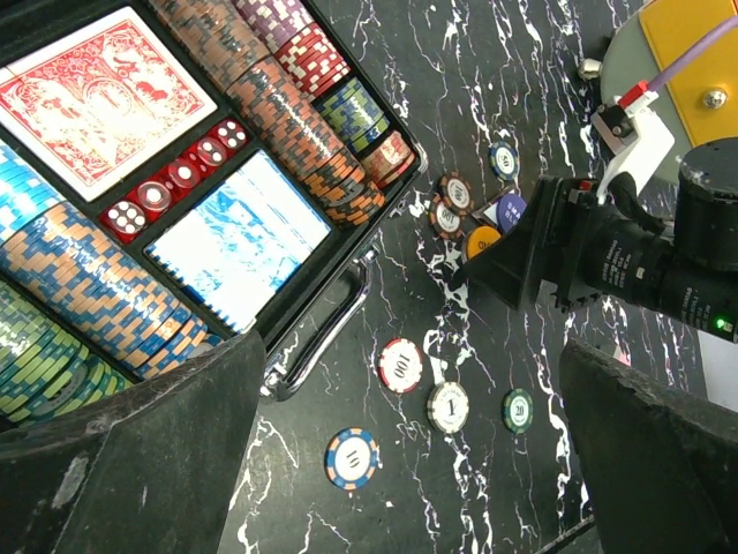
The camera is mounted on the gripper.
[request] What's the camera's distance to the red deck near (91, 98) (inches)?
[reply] 9.6
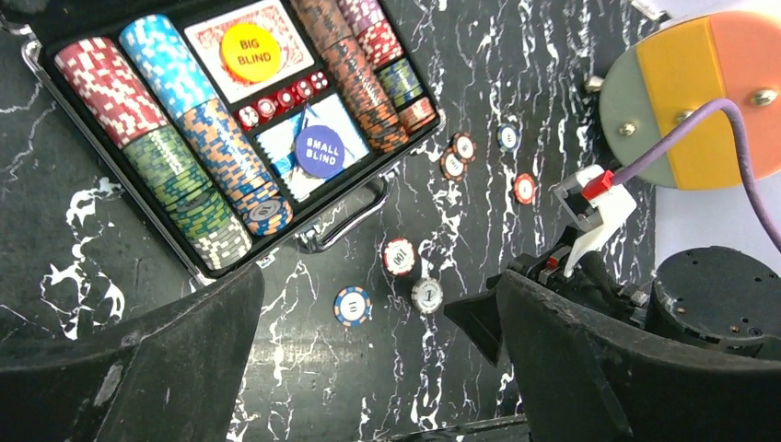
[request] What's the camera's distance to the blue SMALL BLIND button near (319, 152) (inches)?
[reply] 13.9
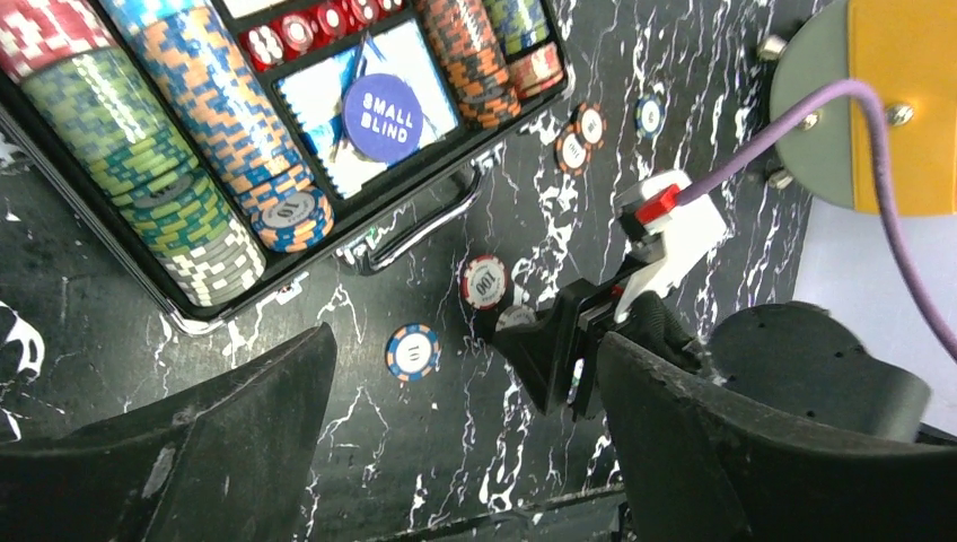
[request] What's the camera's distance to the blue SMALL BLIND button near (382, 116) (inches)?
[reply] 10.4
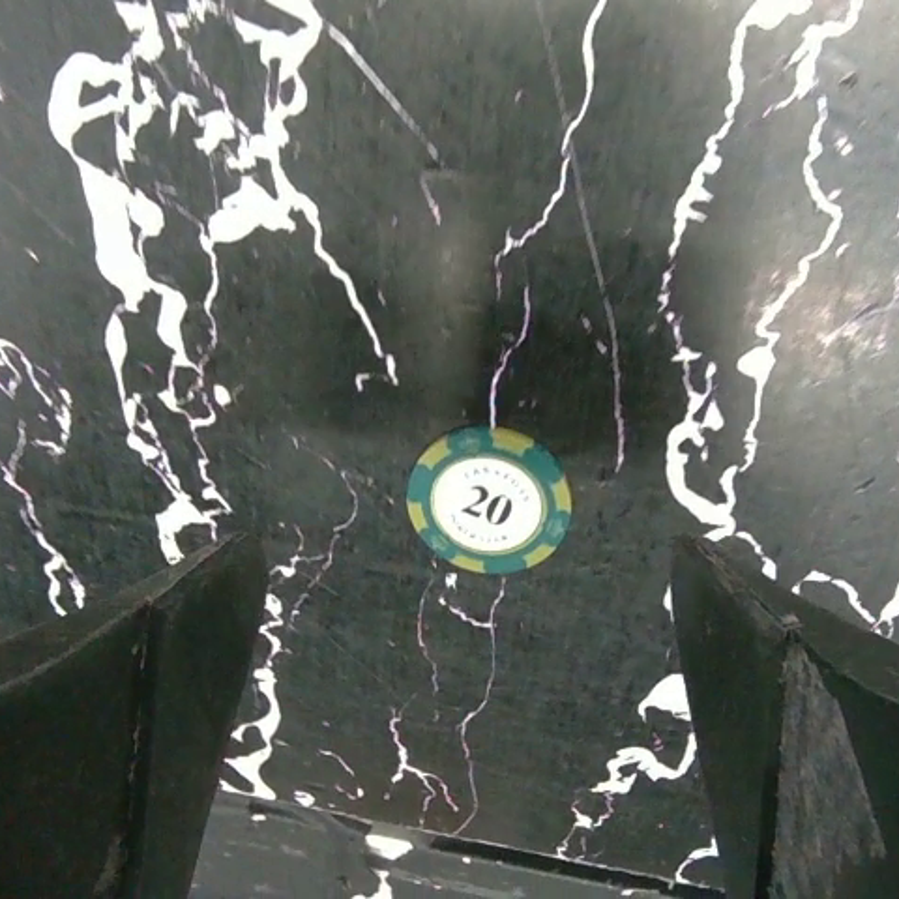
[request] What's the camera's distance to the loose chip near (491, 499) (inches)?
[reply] 7.7
